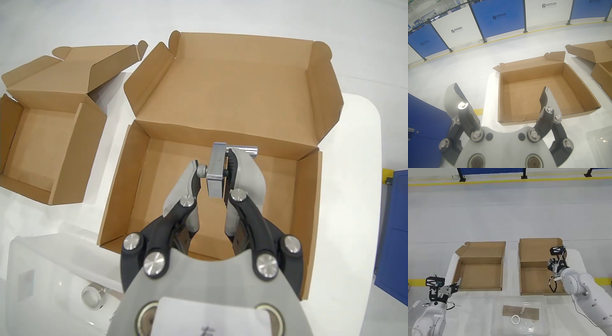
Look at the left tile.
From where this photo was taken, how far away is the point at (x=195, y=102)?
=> 0.278 metres
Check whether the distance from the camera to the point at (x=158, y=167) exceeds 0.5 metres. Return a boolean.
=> false
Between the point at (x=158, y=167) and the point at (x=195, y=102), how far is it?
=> 0.147 metres
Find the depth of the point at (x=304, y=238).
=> 0.222 metres
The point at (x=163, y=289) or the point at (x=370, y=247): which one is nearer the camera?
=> the point at (x=163, y=289)
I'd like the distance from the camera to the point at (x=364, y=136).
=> 0.289 metres
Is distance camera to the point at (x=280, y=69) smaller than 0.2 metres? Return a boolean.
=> false
